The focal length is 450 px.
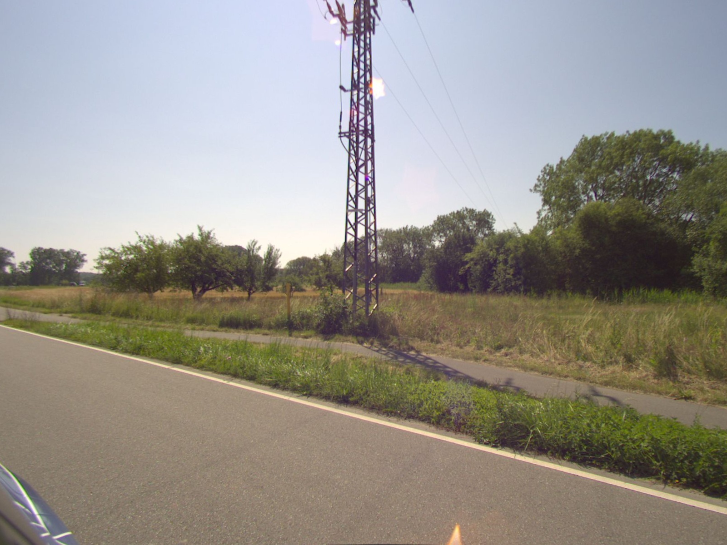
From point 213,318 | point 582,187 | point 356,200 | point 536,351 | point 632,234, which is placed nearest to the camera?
point 536,351

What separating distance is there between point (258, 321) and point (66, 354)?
8207mm

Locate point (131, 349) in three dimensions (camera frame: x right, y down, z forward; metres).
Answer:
(-5.29, 1.69, 10.60)

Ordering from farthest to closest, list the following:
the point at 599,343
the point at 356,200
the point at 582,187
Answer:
the point at 582,187 > the point at 356,200 > the point at 599,343

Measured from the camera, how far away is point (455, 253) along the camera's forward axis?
47571mm

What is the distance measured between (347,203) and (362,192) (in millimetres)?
707

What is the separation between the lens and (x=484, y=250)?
41495 millimetres

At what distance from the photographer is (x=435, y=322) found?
13847mm

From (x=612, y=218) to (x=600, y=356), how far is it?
31011mm

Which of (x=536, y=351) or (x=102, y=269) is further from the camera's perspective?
(x=102, y=269)

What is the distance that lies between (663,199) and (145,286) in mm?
44743

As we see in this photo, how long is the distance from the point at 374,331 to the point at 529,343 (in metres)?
5.27

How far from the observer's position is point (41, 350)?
11.0 metres

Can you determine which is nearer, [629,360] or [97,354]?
[629,360]

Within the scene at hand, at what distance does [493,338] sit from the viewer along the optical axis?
38.8ft

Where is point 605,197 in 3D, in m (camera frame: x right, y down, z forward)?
(23.42, -7.10, 42.86)

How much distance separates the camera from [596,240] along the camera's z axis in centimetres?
3483

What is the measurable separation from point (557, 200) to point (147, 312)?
4340cm

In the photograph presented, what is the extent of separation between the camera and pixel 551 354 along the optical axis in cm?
1021

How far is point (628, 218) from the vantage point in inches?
1350

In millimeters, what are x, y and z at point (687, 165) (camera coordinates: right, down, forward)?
(29577, -9546, 40064)

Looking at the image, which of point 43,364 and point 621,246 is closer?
point 43,364

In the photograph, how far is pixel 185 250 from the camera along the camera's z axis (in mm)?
35735
